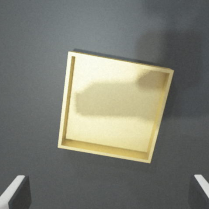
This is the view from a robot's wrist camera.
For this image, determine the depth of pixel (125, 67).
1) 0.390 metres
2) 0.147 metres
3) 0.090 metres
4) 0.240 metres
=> 4
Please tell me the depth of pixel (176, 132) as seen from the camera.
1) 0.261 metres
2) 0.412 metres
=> 1
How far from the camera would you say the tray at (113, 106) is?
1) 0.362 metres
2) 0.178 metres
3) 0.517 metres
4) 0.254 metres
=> 4
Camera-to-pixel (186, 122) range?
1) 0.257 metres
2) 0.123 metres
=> 1
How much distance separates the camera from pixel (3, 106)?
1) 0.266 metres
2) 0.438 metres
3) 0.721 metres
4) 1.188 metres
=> 1
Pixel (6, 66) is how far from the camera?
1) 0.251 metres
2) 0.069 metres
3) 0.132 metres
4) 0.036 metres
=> 1
